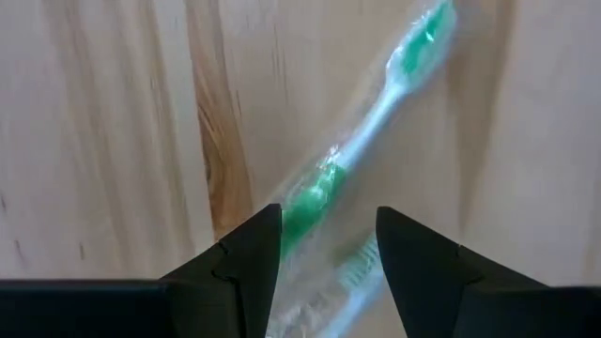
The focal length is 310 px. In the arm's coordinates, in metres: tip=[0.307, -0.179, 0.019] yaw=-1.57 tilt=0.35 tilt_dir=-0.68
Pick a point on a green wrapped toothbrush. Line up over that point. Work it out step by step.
Green wrapped toothbrush: at (315, 198)
Going straight down, the gripper lands at: (325, 220)
Error right in the picture ≈ -0.005 m
Error up in the picture ≈ 0.009 m
Picture right, in the arm's axes = (cos(yaw), sin(yaw)) = (cos(-1.57), sin(-1.57)) = (0.001, -1.000)
Picture up, in the arm's axes = (-sin(yaw), cos(yaw)) = (1.000, 0.001)
Move = error right × picture right + error up × picture up = -0.005 × (0.001, -1.000) + 0.009 × (1.000, 0.001) = (0.009, 0.005) m
New position = tip + move = (0.307, -0.179) + (0.009, 0.005) = (0.316, -0.174) m
Distance to move = √(0.009² + 0.005²) = 0.010 m
Already lined up (within 0.02 m)? 0.010 < 0.02, so yes
